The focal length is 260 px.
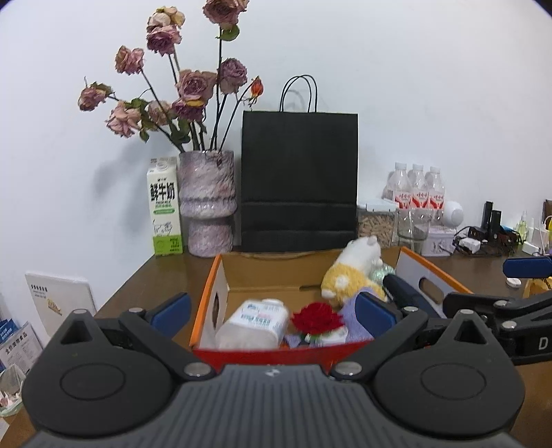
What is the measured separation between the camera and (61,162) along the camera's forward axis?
1.998ft

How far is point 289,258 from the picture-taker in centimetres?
41.8

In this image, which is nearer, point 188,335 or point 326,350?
point 326,350

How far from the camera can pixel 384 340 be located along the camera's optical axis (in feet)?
0.237

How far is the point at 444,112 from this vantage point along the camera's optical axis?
594 millimetres

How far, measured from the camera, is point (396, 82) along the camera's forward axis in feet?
1.884

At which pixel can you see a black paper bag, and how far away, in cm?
(298,179), 53.9 cm

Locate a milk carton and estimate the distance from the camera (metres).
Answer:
(165, 207), 0.562 metres

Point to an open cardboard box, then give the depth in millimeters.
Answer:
(207, 303), 270 millimeters

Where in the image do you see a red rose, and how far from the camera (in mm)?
(317,319), 281 mm

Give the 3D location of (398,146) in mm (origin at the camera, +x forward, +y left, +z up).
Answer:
(626, -343, 232)

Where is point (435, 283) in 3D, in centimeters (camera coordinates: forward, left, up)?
(32.6, -24.3, -7.9)

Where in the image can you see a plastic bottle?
[255, 322]

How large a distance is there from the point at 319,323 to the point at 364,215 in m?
0.354

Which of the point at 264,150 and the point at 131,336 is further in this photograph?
the point at 264,150

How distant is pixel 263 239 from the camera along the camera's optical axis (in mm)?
566

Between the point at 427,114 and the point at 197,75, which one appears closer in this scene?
the point at 197,75

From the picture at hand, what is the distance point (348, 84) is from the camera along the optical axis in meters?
0.580

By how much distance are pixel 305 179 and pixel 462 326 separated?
48.8 cm

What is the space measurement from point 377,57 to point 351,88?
0.139m

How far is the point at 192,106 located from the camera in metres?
0.404

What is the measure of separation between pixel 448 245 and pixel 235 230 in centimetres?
55.4
